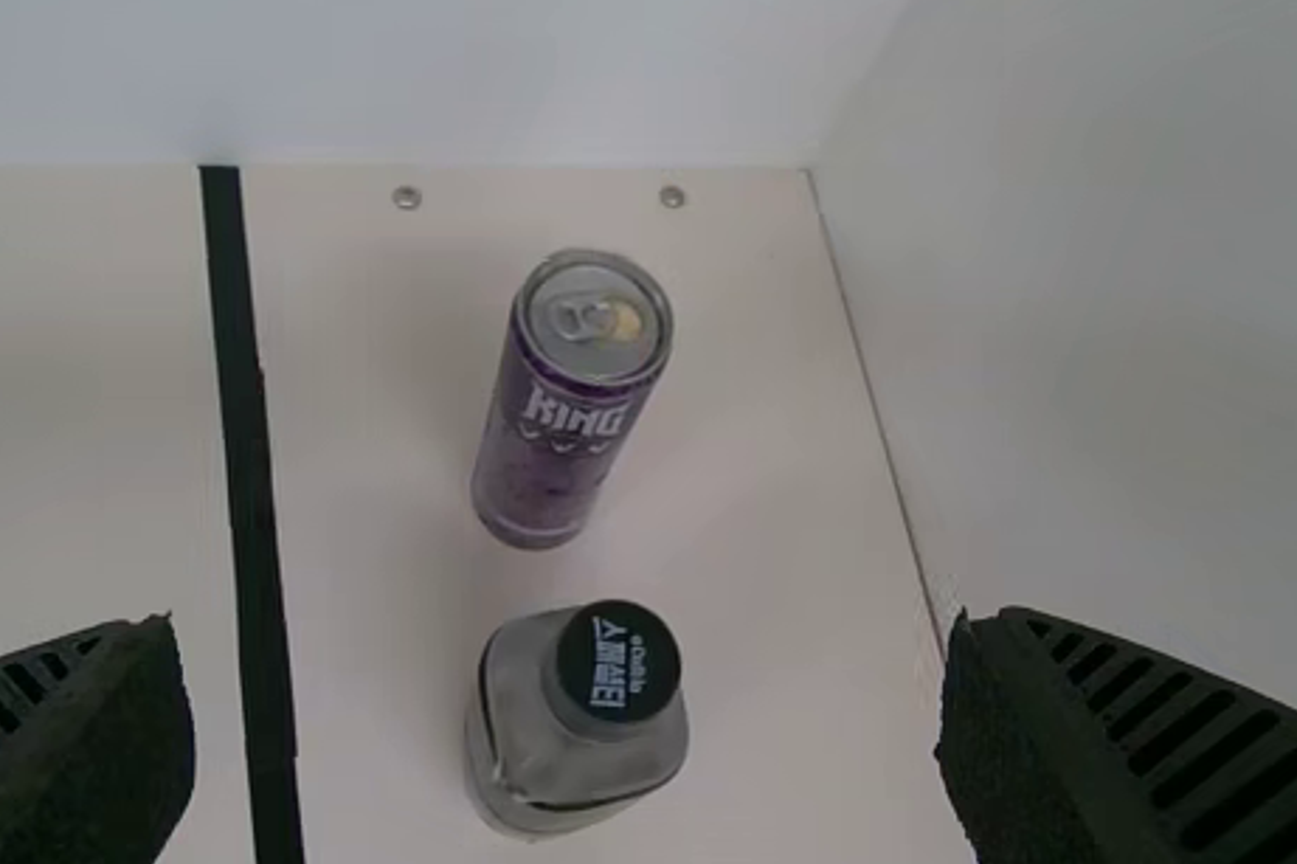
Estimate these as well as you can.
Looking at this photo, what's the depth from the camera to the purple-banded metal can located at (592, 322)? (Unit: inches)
~14.9 in
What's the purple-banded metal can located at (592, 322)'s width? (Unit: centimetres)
~5.2 cm
